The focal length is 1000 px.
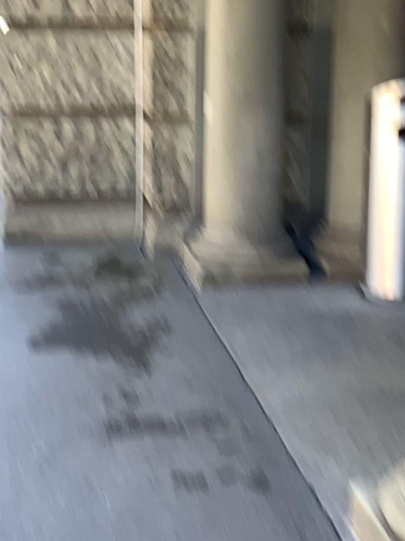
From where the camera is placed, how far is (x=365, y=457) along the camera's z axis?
10.5ft

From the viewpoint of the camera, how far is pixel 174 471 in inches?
124

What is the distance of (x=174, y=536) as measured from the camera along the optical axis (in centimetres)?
275

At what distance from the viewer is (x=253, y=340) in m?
4.37

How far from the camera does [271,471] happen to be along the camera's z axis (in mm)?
3134

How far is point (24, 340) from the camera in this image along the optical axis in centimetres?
434
